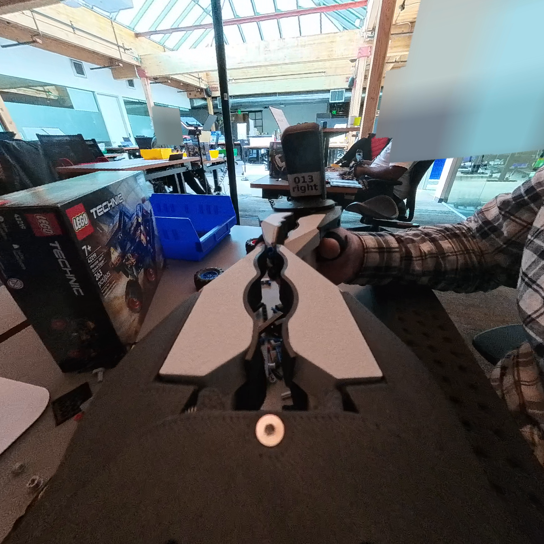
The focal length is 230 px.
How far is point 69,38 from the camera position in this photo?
16.076ft

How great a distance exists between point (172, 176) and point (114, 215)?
3.08 metres

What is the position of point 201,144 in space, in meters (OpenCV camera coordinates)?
(-0.909, -1.638, 2.936)

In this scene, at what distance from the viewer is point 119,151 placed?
4.31m

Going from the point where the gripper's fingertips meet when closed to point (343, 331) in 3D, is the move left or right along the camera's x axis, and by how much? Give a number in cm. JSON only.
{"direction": "right", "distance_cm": 2.4}

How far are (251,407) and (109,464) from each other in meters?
0.21

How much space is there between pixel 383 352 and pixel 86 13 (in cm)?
821.7

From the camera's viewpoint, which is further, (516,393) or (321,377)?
(516,393)

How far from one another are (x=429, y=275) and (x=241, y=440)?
0.37 meters

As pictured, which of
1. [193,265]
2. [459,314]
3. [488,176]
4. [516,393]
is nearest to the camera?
[516,393]

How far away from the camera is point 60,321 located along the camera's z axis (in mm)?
241

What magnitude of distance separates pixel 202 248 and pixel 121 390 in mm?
448

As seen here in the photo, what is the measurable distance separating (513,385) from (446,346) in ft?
0.29

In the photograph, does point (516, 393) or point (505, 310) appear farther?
point (505, 310)

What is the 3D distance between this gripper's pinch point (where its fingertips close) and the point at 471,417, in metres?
0.23

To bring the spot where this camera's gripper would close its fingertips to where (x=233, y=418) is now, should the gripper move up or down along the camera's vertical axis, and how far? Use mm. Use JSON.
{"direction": "down", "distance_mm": 48}

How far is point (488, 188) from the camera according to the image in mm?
3405

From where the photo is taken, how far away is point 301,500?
0.132 ft

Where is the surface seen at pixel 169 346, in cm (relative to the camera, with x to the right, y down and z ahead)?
(-3.2, 2.4, 7.2)

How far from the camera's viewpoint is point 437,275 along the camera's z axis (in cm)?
32.7

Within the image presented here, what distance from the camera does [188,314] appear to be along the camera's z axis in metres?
0.08

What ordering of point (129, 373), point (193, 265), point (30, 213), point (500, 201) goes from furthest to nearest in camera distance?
point (193, 265) > point (500, 201) > point (30, 213) > point (129, 373)

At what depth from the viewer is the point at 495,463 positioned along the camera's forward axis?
0.17 m

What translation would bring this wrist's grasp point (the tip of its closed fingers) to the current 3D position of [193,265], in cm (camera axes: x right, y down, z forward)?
(-17.0, 0.2, 34.5)

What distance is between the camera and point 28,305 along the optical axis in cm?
22.5

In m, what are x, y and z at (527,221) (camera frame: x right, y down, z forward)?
(0.311, -0.061, 0.278)

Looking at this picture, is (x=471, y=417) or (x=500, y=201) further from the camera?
(x=500, y=201)
